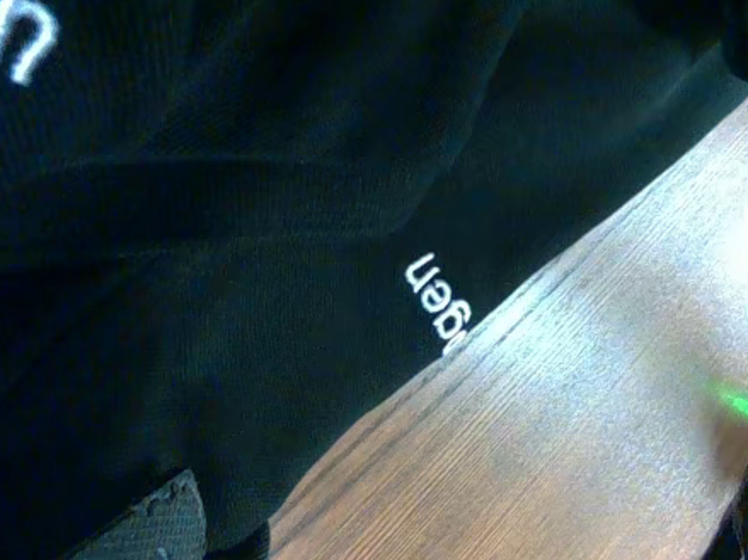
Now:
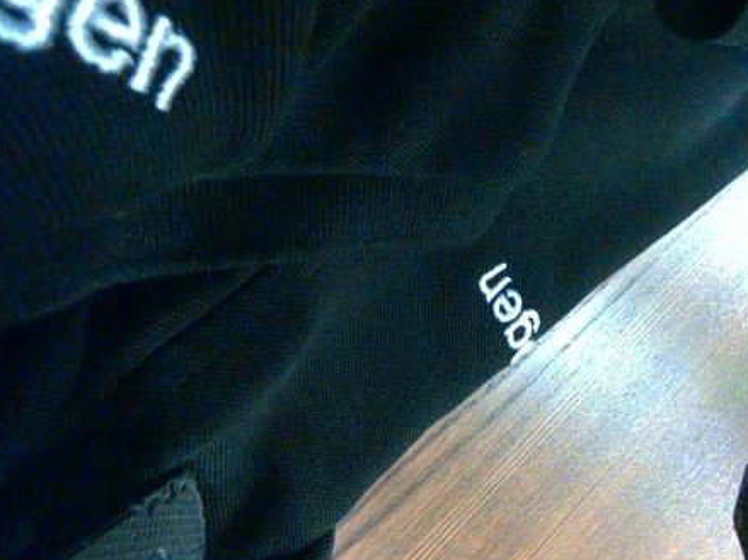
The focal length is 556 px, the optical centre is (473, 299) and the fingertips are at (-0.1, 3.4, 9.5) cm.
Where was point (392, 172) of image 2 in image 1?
[304, 160]
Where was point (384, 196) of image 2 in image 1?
[296, 184]
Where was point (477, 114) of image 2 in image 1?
[395, 101]
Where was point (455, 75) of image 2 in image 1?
[365, 58]
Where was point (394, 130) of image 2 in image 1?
[303, 115]
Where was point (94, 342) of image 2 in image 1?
out of view
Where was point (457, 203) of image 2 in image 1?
[374, 192]
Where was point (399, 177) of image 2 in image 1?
[311, 165]
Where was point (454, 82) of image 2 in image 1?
[369, 68]
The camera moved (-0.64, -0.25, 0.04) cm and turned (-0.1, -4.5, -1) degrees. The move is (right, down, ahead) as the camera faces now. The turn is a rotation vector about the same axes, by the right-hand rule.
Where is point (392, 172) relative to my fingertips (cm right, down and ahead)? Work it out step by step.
In image 1: (304, 160)
Lens distortion: small
Without the rotation = (304, 160) rotated by (0.1, 4.5, 1) degrees = (353, 159)
Parallax in x = 353 - 392 = -39 px
Pixels from centre = 353 - 473 = -120 px
Depth = (focal length * move right - pixels from centre * move ahead) / parallax = (556 * (-0.64) - (-120) * 0.04) / (-39) = (-355.84 - (-4.8)) / (-39) = -351.04 / (-39) = 9.0 cm
Right of the camera = (x - centre x) * depth / focal length = (392 - 473) * 9.0 / 556 = -1.3 cm
Down from the camera = (y - centre y) * depth / focal length = (172 - 299) * 9.0 / 556 = -2.1 cm
Offset = (right, down, depth) - fingertips = (-1.3, -2.1, 9.0) - (-0.1, 3.4, 9.5) = (-1.2, -5.5, -0.5) cm
Between the fingers? no
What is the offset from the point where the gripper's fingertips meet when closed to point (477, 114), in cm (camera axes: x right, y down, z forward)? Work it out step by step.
In image 1: (395, 101)
Lens distortion: small
Without the rotation = (395, 101) rotated by (0.1, 4.5, 1) degrees = (443, 100)
Parallax in x = 443 - 477 = -34 px
Pixels from centre = 443 - 473 = -30 px
Depth = (focal length * move right - pixels from centre * move ahead) / parallax = (556 * (-0.64) - (-30) * 0.04) / (-34) = (-355.84 - (-1.2)) / (-34) = -354.64 / (-34) = 10.4 cm
Right of the camera = (x - centre x) * depth / focal length = (477 - 473) * 10.4 / 556 = 0.1 cm
Down from the camera = (y - centre y) * depth / focal length = (114 - 299) * 10.4 / 556 = -3.5 cm
Offset = (right, down, depth) - fingertips = (0.1, -3.5, 10.4) - (-0.1, 3.4, 9.5) = (0.2, -6.9, 0.9) cm
Between the fingers? no
